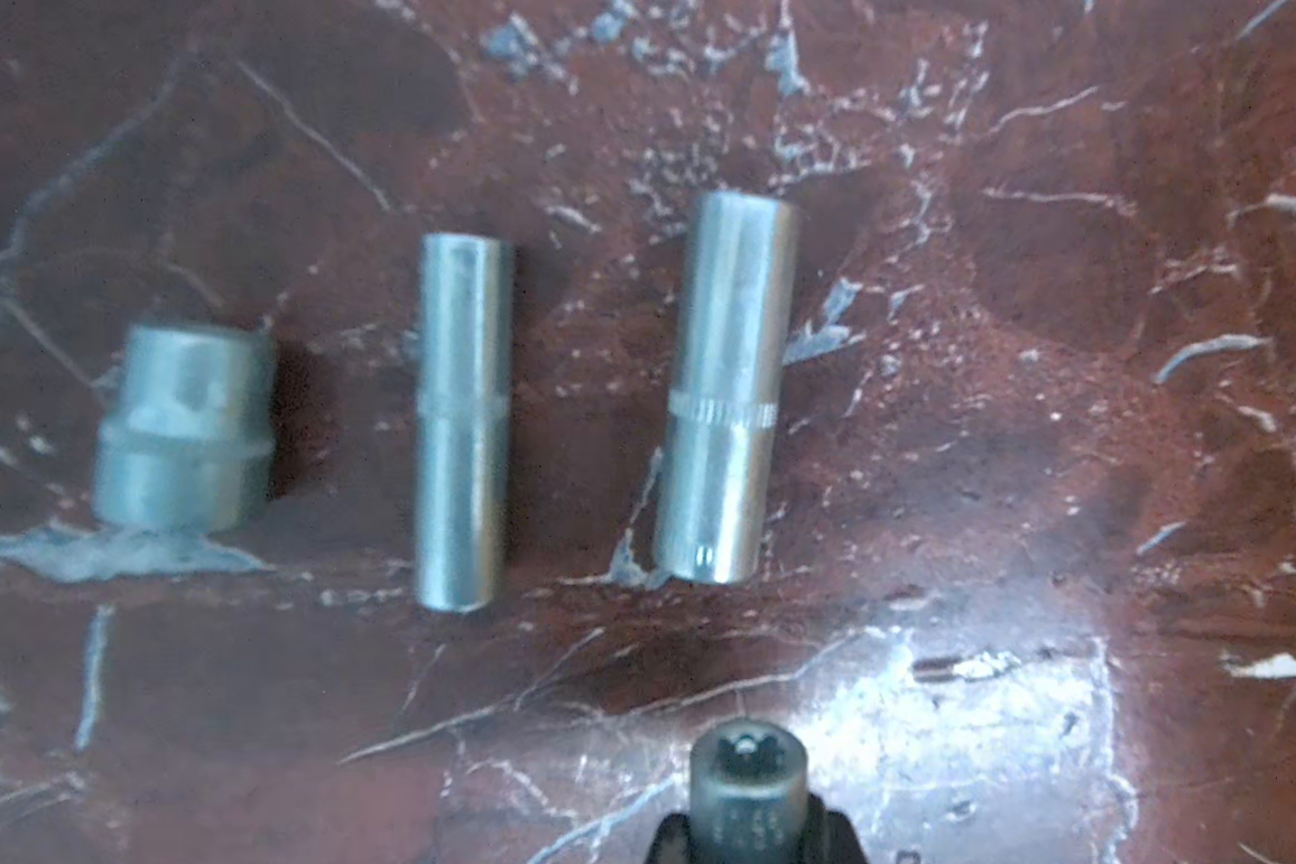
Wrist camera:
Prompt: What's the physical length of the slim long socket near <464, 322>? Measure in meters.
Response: 0.046 m.

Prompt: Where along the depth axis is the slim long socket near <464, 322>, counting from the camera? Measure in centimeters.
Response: 9.7 cm.

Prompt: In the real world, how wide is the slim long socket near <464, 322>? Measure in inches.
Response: 0.4 in.

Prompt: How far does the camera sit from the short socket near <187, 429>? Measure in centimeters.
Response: 9.2 cm.

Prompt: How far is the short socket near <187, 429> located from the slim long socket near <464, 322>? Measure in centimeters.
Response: 3.5 cm.

